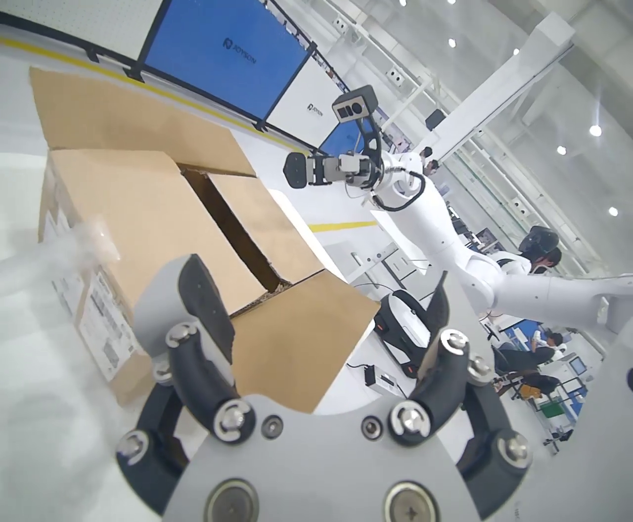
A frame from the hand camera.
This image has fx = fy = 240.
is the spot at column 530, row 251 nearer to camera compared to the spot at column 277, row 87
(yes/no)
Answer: Yes.
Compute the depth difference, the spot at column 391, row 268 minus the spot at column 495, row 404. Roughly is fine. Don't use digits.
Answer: Three hundred one centimetres.
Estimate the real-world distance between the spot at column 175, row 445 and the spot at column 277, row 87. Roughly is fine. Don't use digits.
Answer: Three hundred thirty centimetres.
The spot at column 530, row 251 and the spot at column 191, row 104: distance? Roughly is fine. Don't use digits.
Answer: Three hundred five centimetres.
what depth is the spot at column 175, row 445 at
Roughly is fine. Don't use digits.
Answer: Seven centimetres.
